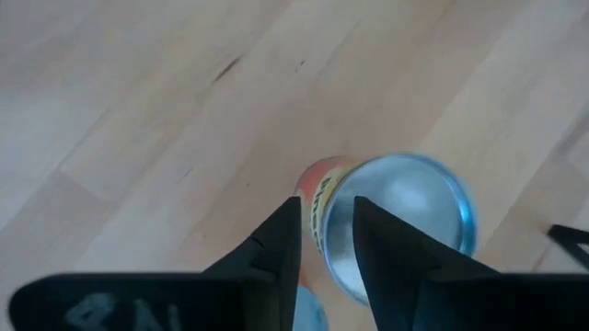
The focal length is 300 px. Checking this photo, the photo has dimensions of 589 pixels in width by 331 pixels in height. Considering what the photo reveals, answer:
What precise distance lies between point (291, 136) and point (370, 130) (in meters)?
0.060

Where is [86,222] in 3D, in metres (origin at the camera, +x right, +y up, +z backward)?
(-0.138, -0.040, -0.195)

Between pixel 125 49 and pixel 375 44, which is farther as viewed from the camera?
pixel 375 44

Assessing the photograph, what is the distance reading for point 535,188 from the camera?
235 mm

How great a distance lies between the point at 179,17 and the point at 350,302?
23.8 centimetres

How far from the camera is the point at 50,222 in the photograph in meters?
0.192

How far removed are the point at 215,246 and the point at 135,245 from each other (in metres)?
0.053

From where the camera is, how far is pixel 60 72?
0.193m

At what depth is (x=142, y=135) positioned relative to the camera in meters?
0.199

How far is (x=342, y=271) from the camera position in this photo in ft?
0.393

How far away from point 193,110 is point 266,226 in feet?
0.487

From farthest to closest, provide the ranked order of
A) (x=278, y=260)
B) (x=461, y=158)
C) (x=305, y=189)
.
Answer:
(x=461, y=158), (x=305, y=189), (x=278, y=260)

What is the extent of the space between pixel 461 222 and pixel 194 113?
17.1 cm

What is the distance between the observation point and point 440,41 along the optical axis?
0.225 metres

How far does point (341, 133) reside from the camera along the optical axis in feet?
0.709

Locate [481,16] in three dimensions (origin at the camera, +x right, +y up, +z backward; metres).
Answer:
(0.149, 0.116, -0.229)

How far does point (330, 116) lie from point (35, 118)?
19.8 cm

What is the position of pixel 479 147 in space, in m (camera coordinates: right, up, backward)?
(0.146, 0.013, -0.229)

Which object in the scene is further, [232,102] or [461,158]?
[461,158]

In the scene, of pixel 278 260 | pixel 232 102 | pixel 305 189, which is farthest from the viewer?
pixel 232 102

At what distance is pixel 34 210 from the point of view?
191 millimetres

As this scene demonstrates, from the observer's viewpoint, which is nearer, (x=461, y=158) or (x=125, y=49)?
(x=125, y=49)

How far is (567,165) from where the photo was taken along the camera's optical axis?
239mm
